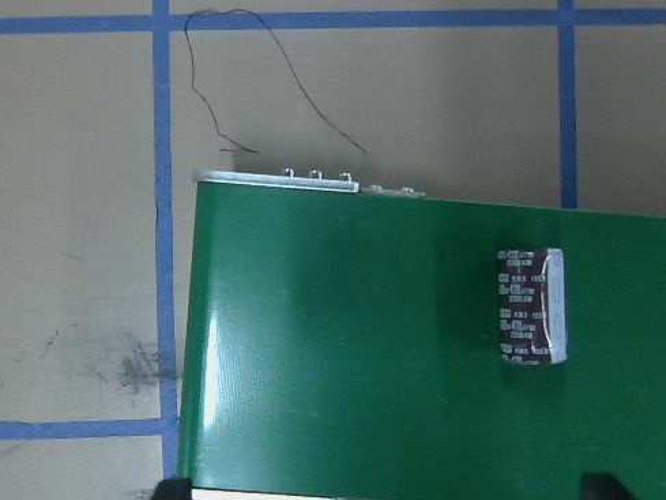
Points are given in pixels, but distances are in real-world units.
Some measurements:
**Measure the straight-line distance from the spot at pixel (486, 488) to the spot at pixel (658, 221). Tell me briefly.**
~0.156 metres

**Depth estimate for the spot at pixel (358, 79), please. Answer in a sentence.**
Its depth is about 0.378 metres.

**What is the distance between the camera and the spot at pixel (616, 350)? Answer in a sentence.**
The depth is 0.308 metres.

